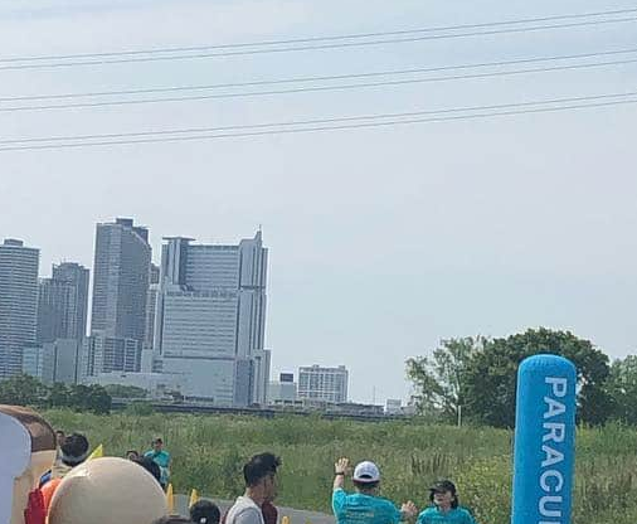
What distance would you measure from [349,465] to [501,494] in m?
19.1

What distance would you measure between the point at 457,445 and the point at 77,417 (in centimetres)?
1996

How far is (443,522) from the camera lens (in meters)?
15.8

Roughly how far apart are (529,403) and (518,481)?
4.09 ft

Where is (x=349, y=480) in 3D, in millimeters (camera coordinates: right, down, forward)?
(289, 2064, 15913)

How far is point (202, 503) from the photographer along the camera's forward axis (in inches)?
449

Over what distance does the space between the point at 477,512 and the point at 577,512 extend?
364 cm

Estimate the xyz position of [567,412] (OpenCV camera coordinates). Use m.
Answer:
(3.82, 2.32, 26.14)

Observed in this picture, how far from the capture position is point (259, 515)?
12.0 m

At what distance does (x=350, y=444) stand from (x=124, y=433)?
836 cm

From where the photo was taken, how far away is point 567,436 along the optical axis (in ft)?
85.5

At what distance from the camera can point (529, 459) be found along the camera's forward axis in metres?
25.8

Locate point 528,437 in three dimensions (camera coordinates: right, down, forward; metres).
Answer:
(3.21, 2.70, 26.04)

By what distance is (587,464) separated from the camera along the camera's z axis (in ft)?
119

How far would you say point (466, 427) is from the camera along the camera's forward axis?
64023 millimetres

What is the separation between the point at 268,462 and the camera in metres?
12.1

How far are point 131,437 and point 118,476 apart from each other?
162 ft

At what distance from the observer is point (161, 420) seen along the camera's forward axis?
6784 centimetres
